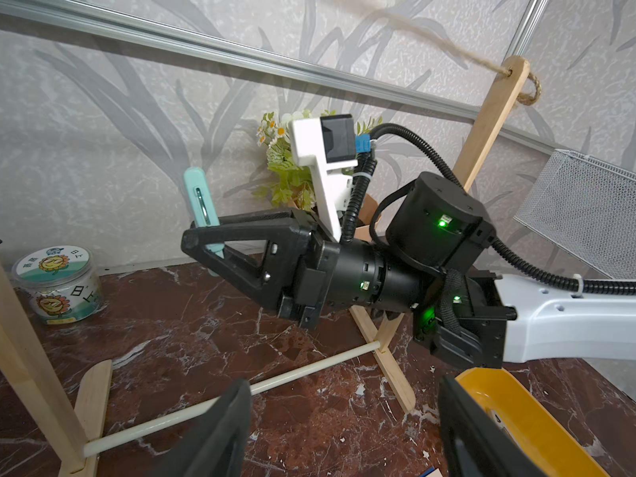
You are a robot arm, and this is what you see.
Q1. I want to know the distance between the gripper fingertips and the thin white bar seen at [125, 436]. I need it in millimetres. Leave out the unit.
A1. 374

Q2. Lateral offset, tool tip to the teal clothespin (millimetres)?
A2. left 96

Q3. Up or down relative to the camera picture to get the arm pointing at the teal clothespin?
A3. up

Q4. remaining gripper advance to the teal clothespin (millimetres)? Leave out the unit.
A4. 108

